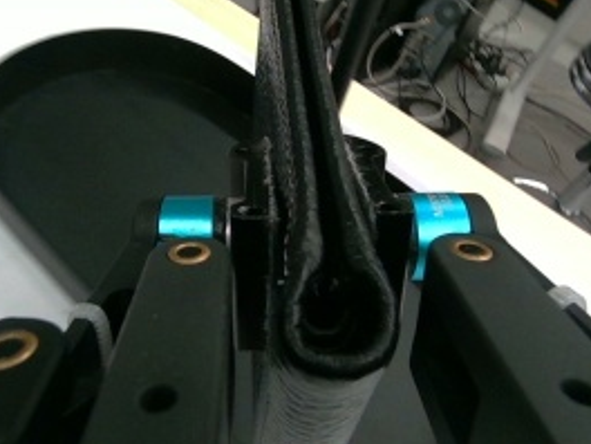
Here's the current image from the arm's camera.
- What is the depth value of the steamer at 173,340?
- Not visible.
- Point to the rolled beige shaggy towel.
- No rolled beige shaggy towel in view.
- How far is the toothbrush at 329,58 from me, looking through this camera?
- Not found.
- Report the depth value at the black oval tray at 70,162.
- About 9.7 inches.
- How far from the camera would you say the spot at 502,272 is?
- About 2.9 inches.
